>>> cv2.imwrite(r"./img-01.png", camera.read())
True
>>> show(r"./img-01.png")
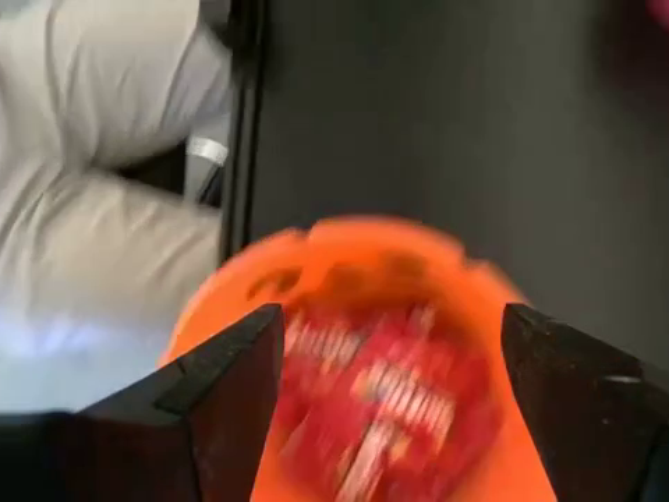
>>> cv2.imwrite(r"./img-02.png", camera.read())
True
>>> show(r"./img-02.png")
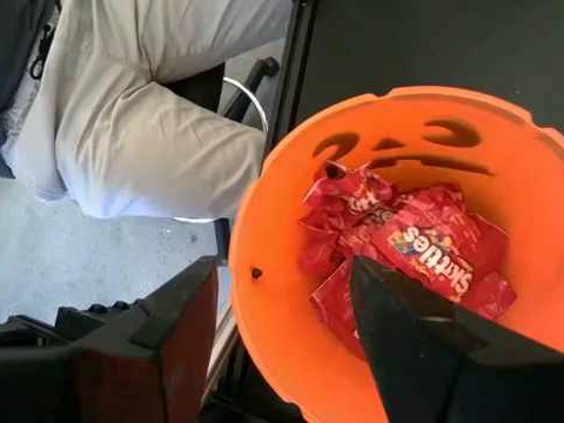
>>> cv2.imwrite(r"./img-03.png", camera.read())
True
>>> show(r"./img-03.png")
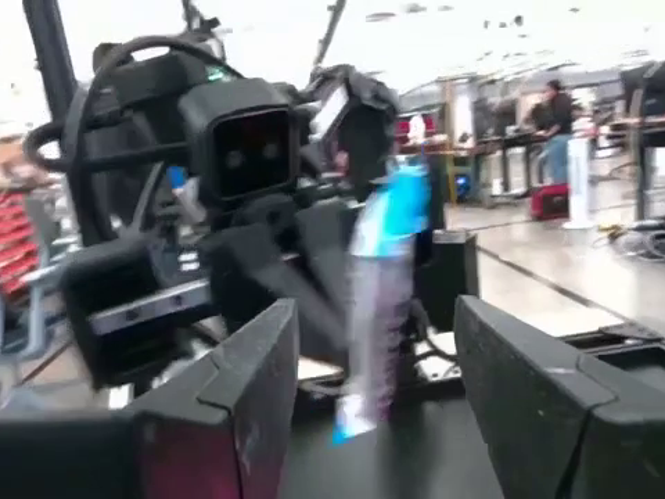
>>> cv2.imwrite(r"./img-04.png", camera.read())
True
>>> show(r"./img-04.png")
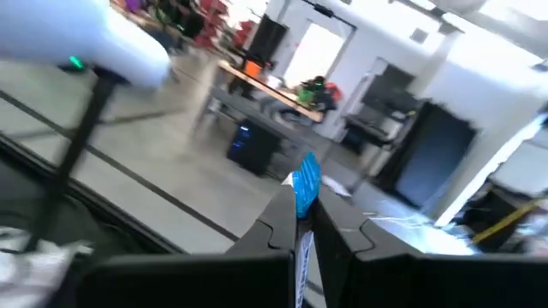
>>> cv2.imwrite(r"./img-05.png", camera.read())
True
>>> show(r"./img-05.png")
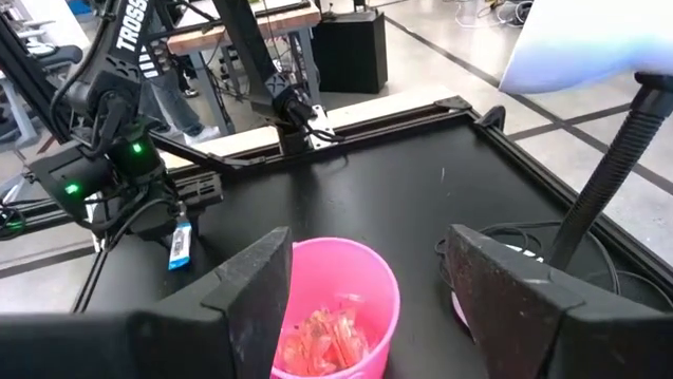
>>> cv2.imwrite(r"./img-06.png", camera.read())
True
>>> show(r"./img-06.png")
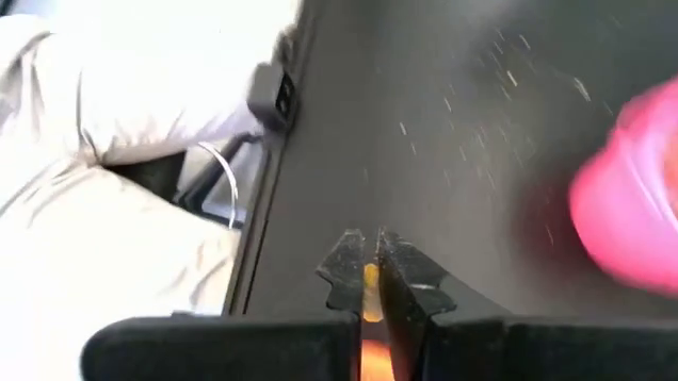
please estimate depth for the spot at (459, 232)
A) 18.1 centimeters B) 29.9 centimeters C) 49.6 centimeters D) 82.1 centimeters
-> B
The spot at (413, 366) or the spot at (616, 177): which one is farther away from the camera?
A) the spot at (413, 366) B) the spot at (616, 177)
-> B
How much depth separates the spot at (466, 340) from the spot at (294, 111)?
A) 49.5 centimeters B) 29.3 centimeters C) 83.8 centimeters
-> B
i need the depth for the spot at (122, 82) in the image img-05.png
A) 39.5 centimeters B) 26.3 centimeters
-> A
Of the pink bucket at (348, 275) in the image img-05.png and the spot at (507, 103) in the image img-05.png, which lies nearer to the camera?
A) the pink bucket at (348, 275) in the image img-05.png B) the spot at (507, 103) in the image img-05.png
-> A
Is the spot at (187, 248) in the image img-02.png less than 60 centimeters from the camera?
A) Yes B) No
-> B
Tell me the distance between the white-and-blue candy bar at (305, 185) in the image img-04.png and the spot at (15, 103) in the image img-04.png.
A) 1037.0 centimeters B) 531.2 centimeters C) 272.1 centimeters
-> C
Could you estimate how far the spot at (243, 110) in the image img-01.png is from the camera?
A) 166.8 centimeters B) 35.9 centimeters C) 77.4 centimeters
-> B
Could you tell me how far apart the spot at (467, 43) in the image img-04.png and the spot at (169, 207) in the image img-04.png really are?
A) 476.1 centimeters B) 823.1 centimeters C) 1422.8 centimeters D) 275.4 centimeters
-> A
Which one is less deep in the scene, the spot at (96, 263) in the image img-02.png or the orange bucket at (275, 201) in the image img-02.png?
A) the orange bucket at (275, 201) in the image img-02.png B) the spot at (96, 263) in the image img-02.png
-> A
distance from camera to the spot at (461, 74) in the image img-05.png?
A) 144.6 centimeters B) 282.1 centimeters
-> B
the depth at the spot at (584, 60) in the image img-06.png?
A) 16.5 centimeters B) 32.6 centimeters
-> B
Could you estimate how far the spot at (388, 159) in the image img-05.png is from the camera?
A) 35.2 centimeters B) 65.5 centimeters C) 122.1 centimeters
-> B
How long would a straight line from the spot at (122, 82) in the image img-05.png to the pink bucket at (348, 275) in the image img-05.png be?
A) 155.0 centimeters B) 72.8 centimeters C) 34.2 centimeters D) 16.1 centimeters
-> C
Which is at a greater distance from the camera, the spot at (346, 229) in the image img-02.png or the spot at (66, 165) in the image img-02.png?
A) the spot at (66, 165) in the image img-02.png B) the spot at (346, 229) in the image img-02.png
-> A
